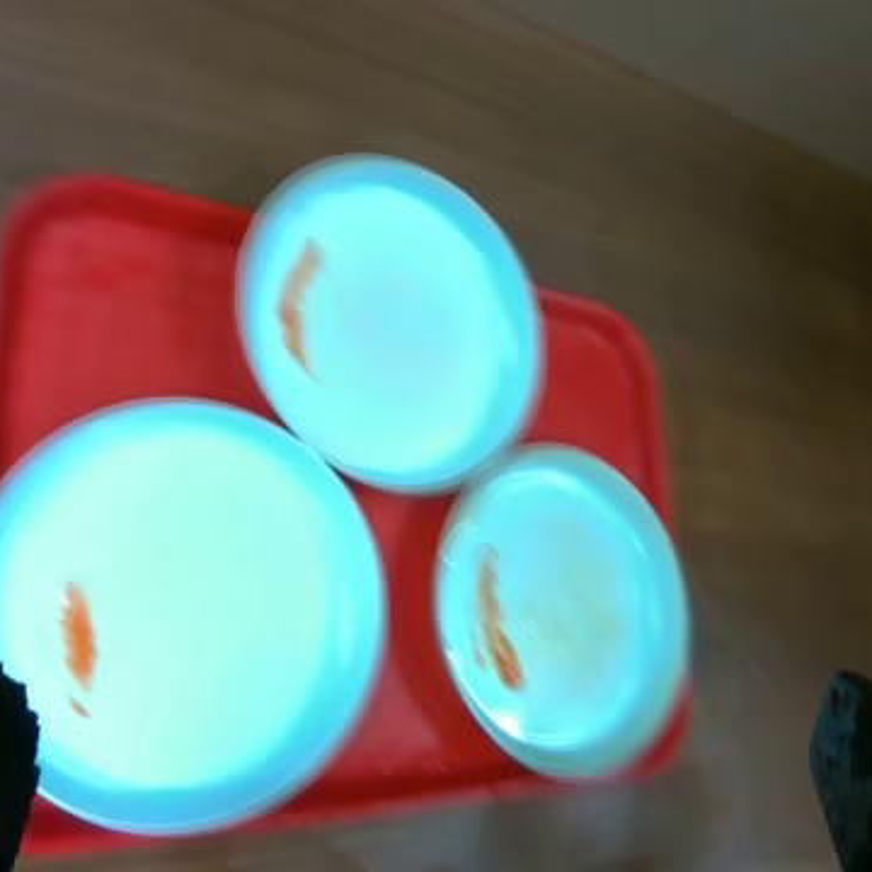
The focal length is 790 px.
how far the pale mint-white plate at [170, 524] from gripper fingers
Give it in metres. 0.292m.
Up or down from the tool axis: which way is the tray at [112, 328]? Down.
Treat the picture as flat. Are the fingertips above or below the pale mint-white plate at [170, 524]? Below.
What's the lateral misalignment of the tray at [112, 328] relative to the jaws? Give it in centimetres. 14.9cm to the left.
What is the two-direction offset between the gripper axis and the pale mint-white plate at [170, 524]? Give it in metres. 0.116m to the left, 0.123m down.
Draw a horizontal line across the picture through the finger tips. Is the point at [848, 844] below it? Yes.
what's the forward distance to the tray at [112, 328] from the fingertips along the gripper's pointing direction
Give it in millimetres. 289mm.
